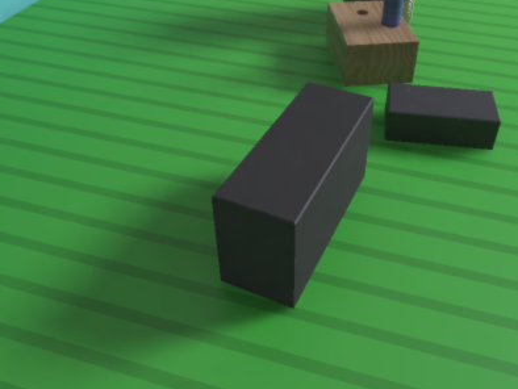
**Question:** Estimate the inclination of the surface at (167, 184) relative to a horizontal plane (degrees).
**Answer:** ~0°

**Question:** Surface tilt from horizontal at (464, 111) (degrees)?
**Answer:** ~1°

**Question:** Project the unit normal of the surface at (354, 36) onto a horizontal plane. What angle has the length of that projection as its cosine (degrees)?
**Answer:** ~90°

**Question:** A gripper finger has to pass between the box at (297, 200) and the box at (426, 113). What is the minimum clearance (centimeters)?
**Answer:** ~4.2 centimeters

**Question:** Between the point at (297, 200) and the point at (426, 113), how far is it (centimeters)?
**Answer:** ~15.2 centimeters

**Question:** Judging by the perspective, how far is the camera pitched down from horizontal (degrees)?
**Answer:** ~43°

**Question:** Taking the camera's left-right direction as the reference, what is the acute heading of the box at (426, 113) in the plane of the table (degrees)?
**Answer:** ~11°

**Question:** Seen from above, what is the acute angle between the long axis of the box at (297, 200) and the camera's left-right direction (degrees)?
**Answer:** ~63°

